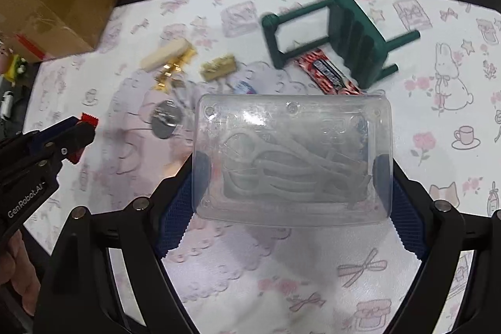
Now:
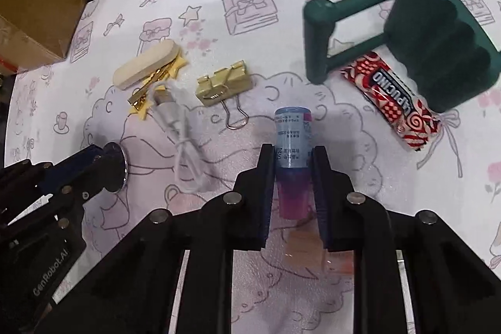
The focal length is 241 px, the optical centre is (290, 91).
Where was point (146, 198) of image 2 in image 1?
[157, 146]
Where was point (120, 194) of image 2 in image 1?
[136, 145]
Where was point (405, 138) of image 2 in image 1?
hidden
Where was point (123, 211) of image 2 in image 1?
[137, 158]
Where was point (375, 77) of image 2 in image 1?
[316, 64]
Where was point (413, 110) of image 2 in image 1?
[343, 87]
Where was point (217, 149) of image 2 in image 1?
hidden
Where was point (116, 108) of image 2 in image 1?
[141, 84]
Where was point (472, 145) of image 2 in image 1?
[396, 117]
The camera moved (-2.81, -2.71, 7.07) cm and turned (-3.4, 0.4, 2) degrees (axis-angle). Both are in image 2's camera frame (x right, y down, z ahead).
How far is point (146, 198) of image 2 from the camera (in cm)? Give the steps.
Match in image 1: (157, 146)
Lens distortion: too large to triangulate
Depth by eye ~ 12.7 cm
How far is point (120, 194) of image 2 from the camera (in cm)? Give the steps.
Match in image 1: (136, 145)
Lens distortion: too large to triangulate
Depth by eye ~ 12.8 cm
